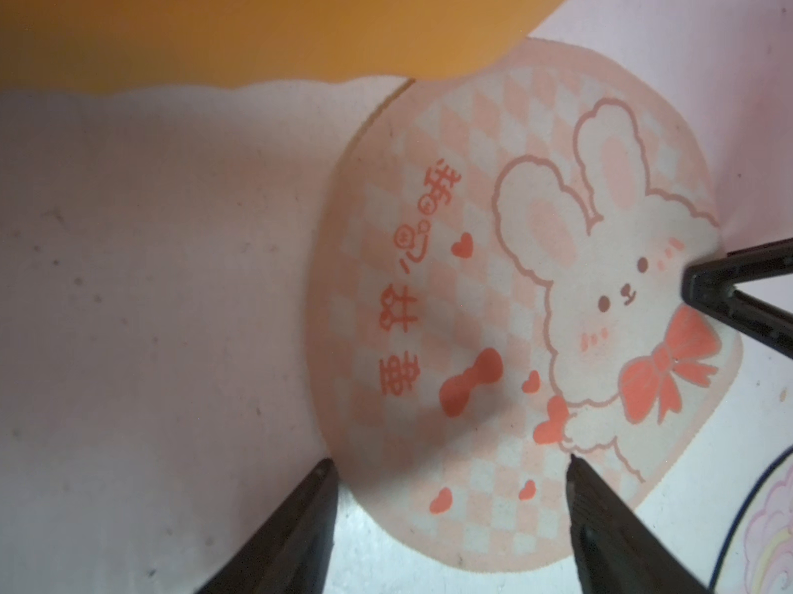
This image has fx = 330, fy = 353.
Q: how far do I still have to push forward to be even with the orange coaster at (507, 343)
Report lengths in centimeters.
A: 3.2 centimeters.
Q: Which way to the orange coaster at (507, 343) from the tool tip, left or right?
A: Right.
